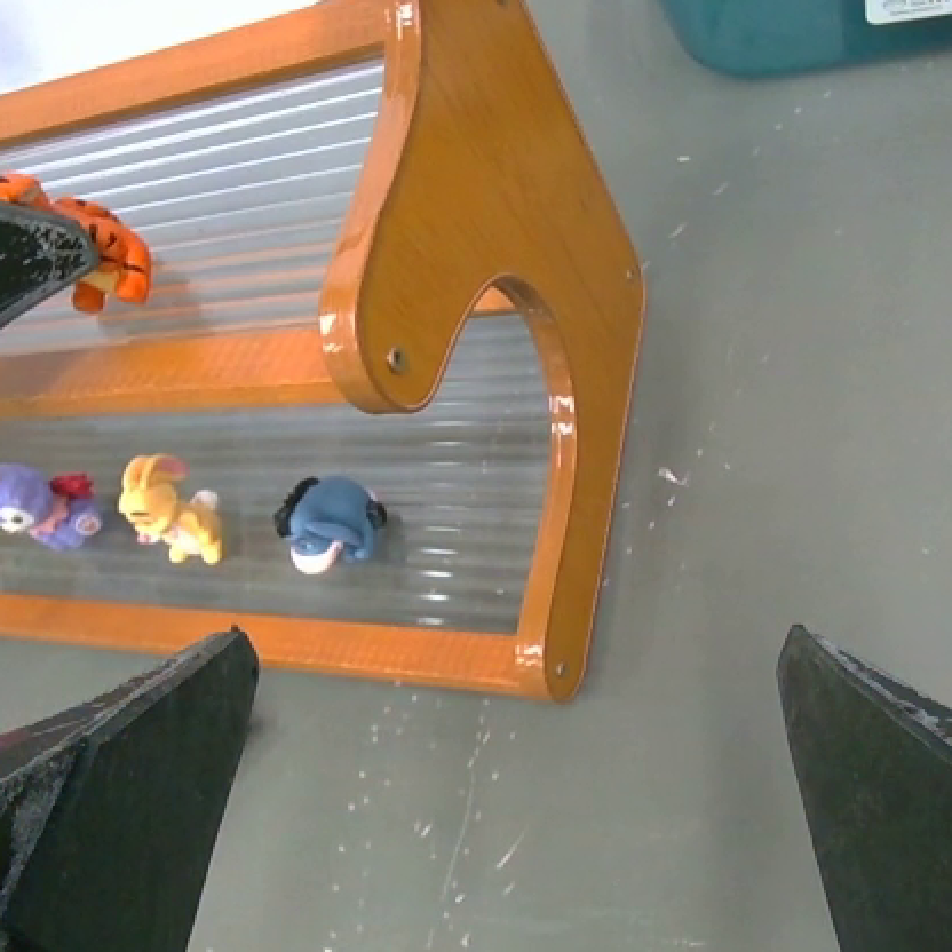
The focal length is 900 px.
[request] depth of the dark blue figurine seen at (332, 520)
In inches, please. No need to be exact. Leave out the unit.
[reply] 14
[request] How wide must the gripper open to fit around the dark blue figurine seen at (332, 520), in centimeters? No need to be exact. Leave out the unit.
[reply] 4
